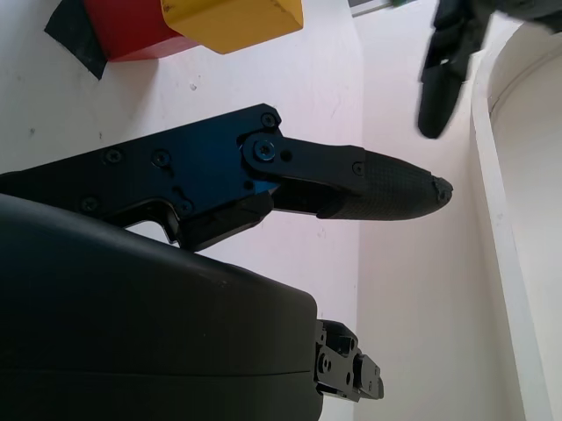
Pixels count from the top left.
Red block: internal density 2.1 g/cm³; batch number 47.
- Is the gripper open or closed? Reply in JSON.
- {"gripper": "open"}
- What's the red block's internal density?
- 2.1 g/cm³
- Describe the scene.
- Black robotic gripper parts with jointed, dark-tipped fingers reach over a pale, slightly marked surface. A red block and a yellow block sit together at the top, beside a dark patch. On the right is part of a white, curved-rimmed object.
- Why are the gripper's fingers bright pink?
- They aren't pink; they're black.
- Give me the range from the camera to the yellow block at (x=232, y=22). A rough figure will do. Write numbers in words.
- One hundred fifty-one millimetres.
